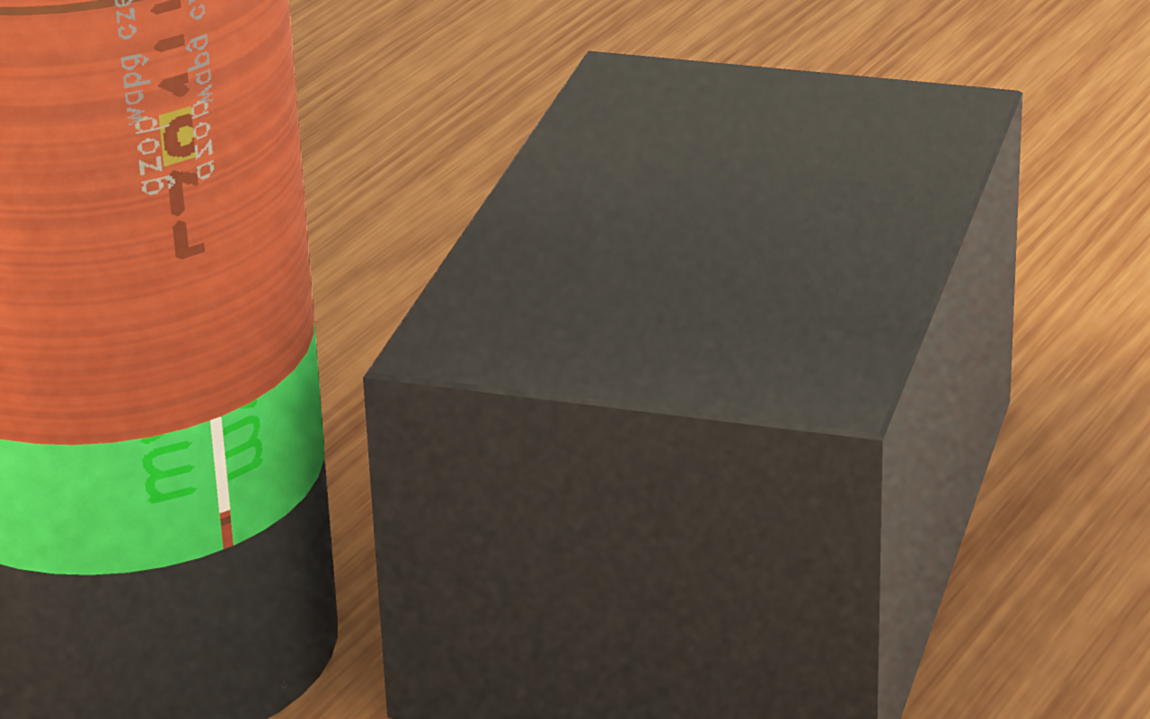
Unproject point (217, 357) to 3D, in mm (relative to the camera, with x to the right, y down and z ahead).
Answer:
(-62, 0, 563)

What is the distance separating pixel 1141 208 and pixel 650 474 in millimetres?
251

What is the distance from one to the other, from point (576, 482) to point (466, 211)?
0.23 m

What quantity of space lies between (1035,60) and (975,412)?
22.4 cm

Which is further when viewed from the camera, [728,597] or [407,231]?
[407,231]

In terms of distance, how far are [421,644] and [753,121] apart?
5.15 inches

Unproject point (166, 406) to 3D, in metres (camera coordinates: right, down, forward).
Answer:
(-0.070, 0.008, 0.562)

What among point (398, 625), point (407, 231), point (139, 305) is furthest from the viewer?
point (407, 231)

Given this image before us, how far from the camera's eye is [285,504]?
0.59 meters

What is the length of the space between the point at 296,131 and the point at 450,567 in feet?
0.27

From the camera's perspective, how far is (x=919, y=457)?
0.58m

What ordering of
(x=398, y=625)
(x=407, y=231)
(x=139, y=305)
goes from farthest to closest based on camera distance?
(x=407, y=231) → (x=398, y=625) → (x=139, y=305)

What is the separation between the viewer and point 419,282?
29.58 inches

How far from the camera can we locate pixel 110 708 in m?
0.59

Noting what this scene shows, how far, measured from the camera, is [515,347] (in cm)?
57.2

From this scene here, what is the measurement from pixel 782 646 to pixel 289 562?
0.09 m

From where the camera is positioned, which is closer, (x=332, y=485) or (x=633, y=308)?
(x=633, y=308)

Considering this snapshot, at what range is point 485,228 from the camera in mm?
612

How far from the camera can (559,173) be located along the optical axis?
2.072 feet

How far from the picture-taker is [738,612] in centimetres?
56.8

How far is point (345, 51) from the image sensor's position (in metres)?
0.86

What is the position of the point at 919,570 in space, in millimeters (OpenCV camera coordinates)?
(63, 39, 598)

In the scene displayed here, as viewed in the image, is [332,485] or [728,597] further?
[332,485]
